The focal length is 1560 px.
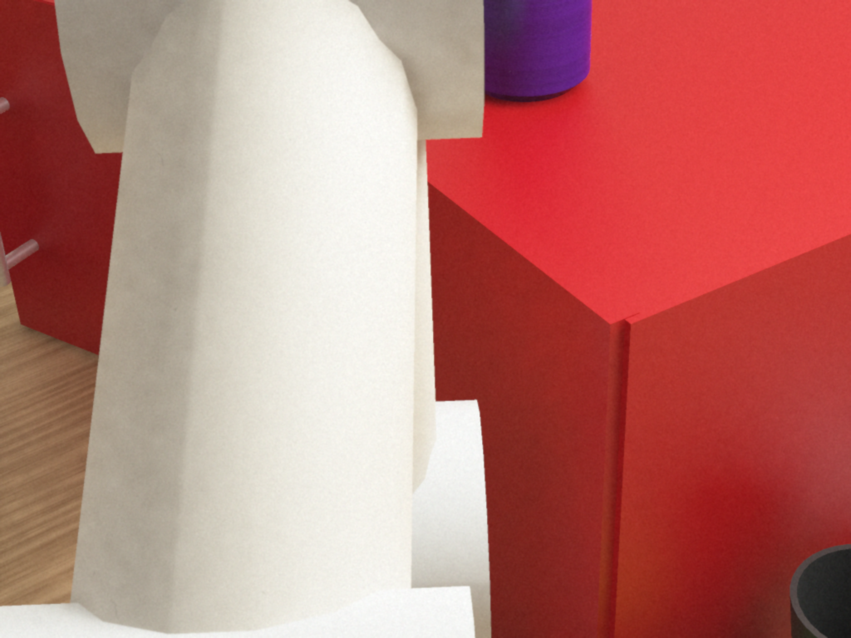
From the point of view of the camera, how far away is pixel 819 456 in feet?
2.248

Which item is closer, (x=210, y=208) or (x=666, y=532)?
(x=210, y=208)

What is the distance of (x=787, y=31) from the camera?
0.773m

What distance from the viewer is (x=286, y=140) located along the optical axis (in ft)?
1.272

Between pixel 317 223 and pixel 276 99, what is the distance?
3.6 cm

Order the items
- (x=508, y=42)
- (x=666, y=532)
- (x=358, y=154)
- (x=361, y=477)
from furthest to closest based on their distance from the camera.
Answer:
(x=508, y=42), (x=666, y=532), (x=358, y=154), (x=361, y=477)

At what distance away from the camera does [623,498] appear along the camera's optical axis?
2.043 feet

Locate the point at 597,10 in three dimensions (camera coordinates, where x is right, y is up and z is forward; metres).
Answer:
(0.089, 0.159, 0.801)

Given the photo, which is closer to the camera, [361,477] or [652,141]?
[361,477]

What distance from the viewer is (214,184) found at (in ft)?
1.253

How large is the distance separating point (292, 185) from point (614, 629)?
346mm

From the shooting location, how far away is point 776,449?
66.4 cm

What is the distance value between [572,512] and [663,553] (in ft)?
0.145

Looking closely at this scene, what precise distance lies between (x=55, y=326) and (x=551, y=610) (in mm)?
429

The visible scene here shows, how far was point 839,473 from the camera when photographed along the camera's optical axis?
2.300 ft

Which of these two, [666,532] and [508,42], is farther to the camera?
[508,42]

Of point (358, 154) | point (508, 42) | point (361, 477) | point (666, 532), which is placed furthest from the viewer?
point (508, 42)

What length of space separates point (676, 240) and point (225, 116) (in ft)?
0.895

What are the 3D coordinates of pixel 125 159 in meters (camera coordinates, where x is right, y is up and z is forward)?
(-0.079, 0.042, 0.410)

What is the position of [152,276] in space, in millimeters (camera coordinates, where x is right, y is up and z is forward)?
(-66, 10, 378)

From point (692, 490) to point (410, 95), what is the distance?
0.905 feet

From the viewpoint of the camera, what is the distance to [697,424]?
0.625 meters

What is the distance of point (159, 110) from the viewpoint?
402 millimetres
